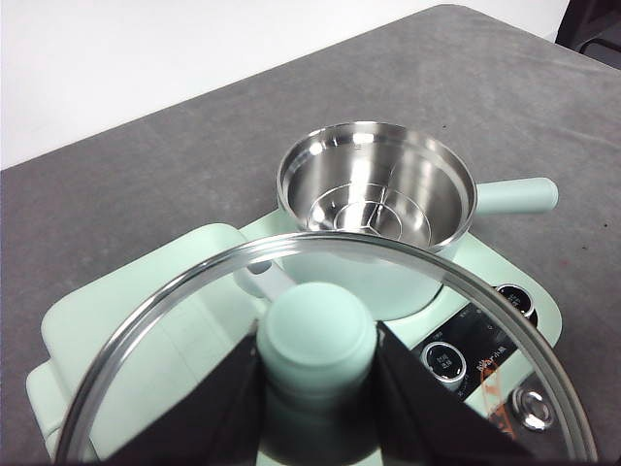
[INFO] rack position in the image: not in the image
